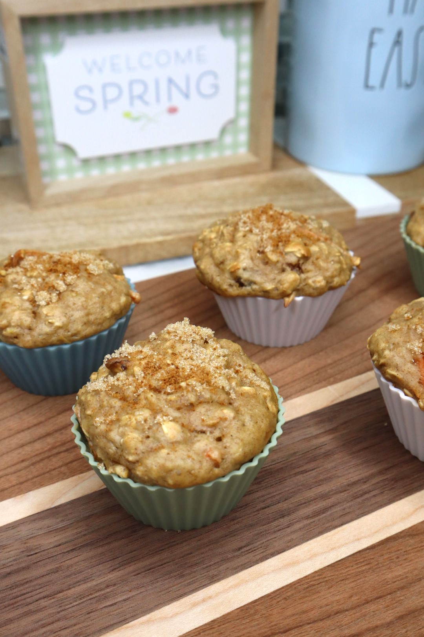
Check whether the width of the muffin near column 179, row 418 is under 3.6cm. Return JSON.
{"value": false}
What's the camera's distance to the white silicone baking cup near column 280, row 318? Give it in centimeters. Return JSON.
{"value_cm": 44.3}
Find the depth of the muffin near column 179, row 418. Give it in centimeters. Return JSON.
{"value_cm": 36.0}
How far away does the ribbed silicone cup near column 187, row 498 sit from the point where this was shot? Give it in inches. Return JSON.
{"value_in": 14.0}
